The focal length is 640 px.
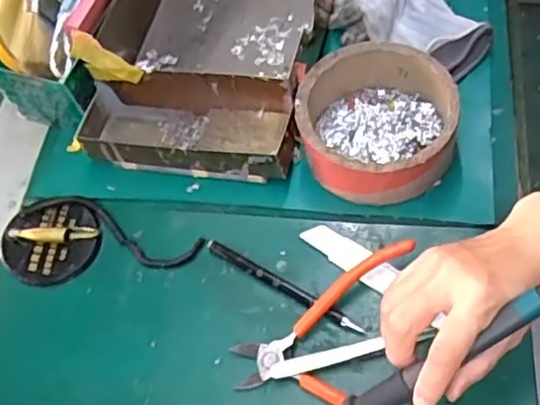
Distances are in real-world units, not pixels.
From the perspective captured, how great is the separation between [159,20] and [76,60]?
126mm

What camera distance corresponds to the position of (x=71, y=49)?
507 mm

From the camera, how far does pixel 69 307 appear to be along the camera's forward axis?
49.5cm

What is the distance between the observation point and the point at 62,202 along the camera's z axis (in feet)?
1.728

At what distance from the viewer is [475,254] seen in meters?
0.329

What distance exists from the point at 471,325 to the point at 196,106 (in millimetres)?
308

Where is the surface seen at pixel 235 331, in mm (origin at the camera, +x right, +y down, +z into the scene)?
(-22, 92, 467)

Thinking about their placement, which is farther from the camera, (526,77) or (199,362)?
(526,77)

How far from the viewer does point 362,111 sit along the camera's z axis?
530 mm

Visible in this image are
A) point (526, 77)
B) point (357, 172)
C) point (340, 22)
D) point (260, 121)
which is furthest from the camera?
point (526, 77)

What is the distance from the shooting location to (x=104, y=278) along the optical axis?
1.646ft

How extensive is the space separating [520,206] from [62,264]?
1.100 ft

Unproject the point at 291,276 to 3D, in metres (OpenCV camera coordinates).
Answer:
(0.018, 0.055, 0.481)

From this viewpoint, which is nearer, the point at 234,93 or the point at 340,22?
the point at 234,93

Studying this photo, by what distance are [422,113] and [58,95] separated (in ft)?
0.939

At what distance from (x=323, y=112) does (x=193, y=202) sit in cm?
13.1

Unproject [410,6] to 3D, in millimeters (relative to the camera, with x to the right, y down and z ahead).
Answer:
(129, -179, 566)

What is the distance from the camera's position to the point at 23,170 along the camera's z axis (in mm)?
561

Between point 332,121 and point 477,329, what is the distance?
266mm

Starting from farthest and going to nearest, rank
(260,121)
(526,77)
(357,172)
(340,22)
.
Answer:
(526,77) → (340,22) → (260,121) → (357,172)

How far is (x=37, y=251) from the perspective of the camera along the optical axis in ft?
1.675

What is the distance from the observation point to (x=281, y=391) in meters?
0.438
